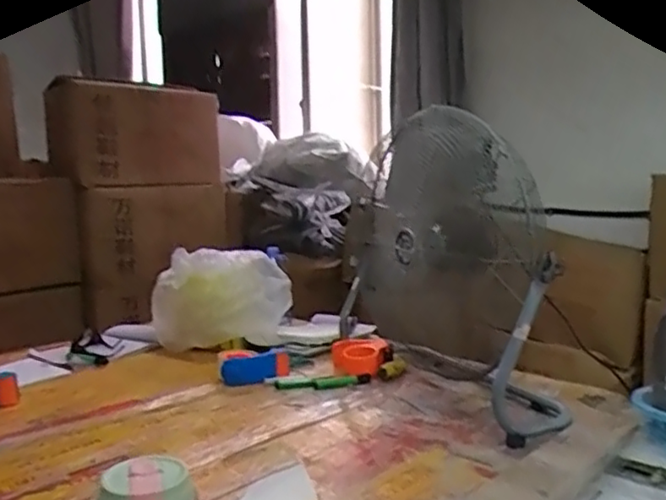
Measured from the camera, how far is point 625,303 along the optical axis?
1.926 metres

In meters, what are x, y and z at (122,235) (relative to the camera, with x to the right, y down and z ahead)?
(-0.823, -0.058, 2.503)

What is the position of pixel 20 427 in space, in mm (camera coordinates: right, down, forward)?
(-567, 323, 1165)

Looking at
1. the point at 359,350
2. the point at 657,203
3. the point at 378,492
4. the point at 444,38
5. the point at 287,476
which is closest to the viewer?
the point at 287,476

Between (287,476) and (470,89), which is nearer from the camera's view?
(287,476)

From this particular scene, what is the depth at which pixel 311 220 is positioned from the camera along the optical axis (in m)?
2.850

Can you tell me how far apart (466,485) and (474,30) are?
7.217 feet

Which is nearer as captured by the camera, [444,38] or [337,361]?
[337,361]

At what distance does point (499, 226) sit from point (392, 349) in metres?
0.401

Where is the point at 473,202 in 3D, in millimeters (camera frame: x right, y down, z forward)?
(277, -94, 1261)

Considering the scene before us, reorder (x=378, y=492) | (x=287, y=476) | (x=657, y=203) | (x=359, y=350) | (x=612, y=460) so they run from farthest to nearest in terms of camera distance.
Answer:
(x=657, y=203) → (x=359, y=350) → (x=612, y=460) → (x=378, y=492) → (x=287, y=476)

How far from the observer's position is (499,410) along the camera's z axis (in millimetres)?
1052

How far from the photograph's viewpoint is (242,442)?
1077 millimetres

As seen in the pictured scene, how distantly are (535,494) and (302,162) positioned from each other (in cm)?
215.7

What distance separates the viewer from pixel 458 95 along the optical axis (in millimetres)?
2752

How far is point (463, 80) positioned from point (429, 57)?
18.5 centimetres

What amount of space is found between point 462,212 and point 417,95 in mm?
1712

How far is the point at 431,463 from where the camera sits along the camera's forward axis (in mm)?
1003

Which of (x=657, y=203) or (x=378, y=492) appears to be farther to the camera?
(x=657, y=203)

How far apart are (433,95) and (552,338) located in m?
1.328

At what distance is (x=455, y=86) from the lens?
2.750m

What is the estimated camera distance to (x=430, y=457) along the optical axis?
102.6cm

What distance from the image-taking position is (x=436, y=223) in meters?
1.271
